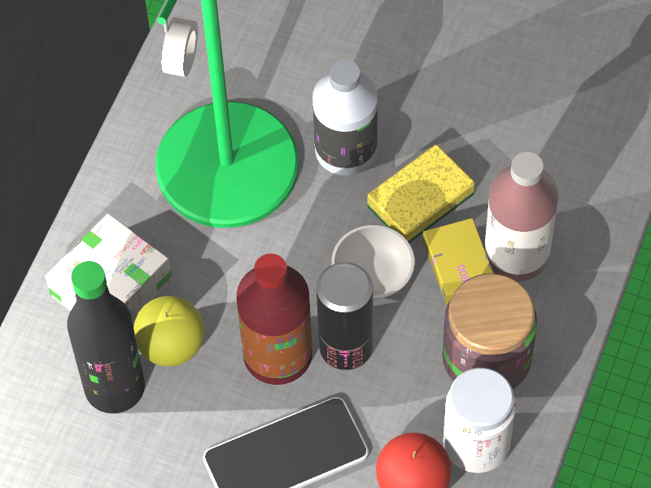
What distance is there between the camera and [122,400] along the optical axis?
2.143 meters

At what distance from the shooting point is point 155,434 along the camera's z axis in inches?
84.75

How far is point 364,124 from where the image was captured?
7.266ft

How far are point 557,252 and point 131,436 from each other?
46.8 centimetres

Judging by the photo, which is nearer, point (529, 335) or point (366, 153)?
point (529, 335)

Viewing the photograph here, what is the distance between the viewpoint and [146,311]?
7.059 feet

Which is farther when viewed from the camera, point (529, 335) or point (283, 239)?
point (283, 239)

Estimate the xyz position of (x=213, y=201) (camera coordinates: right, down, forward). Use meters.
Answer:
(-0.114, -0.044, 2.261)

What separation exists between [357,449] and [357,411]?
0.144 feet

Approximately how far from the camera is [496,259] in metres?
2.204

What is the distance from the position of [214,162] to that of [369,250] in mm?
188

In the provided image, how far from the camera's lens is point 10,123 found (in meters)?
2.696

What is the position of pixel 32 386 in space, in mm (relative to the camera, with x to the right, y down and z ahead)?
(-288, 140, 2180)

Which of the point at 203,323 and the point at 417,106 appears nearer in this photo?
the point at 203,323

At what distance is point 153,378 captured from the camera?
218.2 centimetres

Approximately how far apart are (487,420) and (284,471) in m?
0.216

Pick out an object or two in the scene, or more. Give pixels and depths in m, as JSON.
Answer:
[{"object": "box", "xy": [456, 254], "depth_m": 2.216}, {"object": "bowl", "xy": [377, 257], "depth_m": 2.238}]

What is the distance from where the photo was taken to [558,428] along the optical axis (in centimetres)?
214.8
